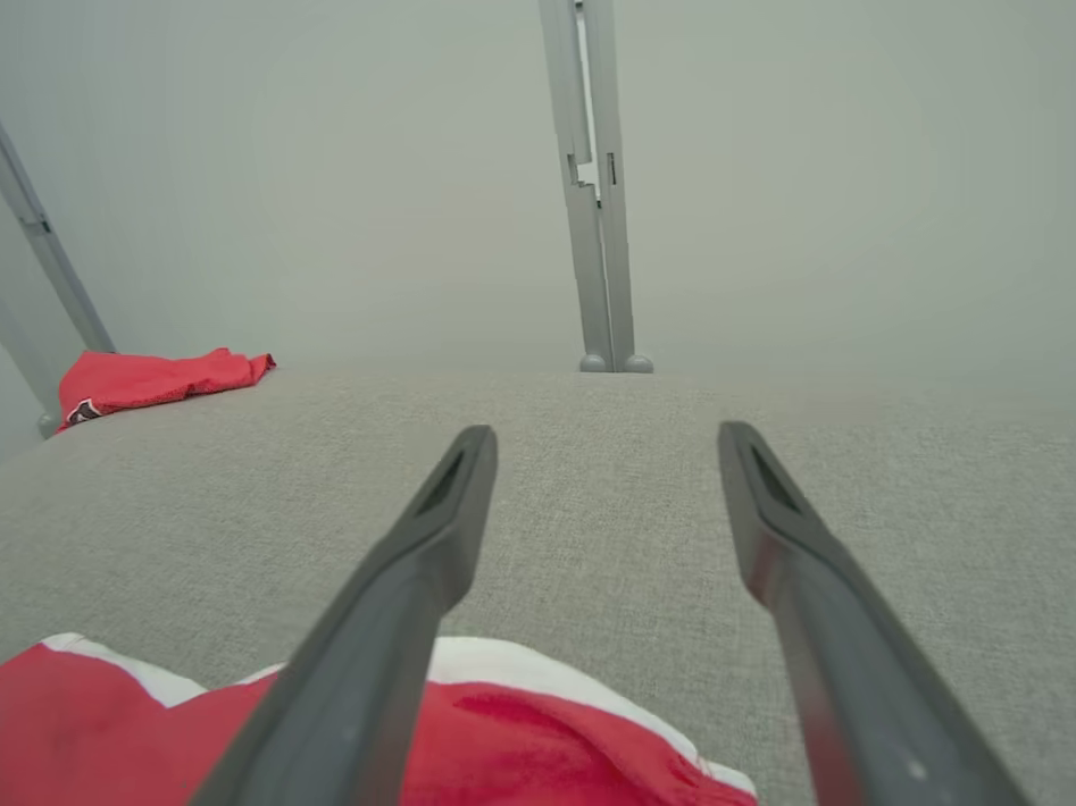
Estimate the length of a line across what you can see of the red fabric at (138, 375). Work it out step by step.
Real span: about 18.2 cm
Edges: (59, 394), (233, 353)
Span in pixels = sqrt((233 - 59)^2 + (394 - 353)^2) = 179 px
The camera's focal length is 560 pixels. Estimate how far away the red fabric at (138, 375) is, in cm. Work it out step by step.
Distance from the camera = focal length * real span / span in pixels = 560 * 18.2 / 179 = 56.9 cm
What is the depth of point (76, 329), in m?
1.034
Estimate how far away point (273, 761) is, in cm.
5.1
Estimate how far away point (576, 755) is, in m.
0.157
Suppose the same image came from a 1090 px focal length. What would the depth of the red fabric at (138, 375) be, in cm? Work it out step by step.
Distance from the camera = focal length * real span / span in pixels = 1090 * 18.2 / 179 = 110.8 cm
